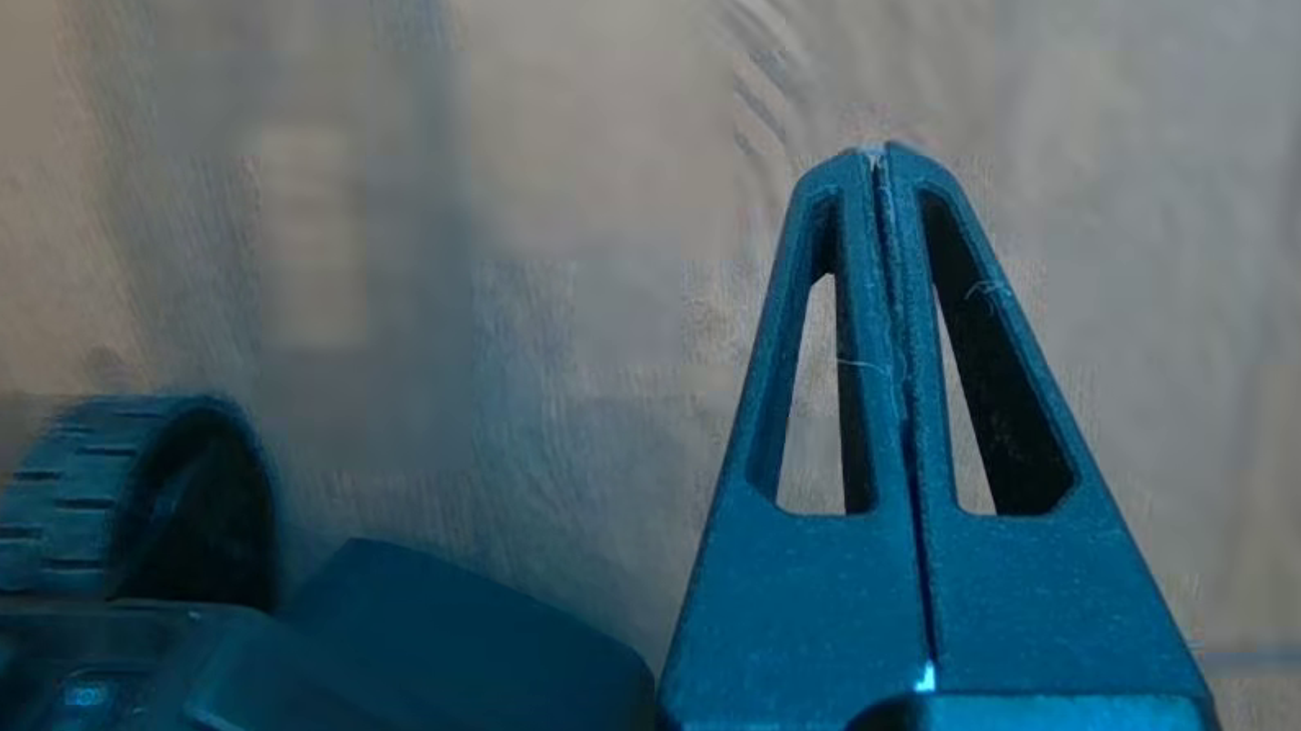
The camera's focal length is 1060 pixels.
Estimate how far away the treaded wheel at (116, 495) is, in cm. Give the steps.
Real size: about 11.9 cm
Edge pixels: (7, 490), (272, 504)
Apparent size = sqrt((272 - 7)^2 + (504 - 490)^2) = 265 px
Depth = focal length * real size / apparent size = 1060 * 11.9 / 265 = 47.6 cm
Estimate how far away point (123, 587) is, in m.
0.434
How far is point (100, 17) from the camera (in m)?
0.468
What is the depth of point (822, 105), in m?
0.468
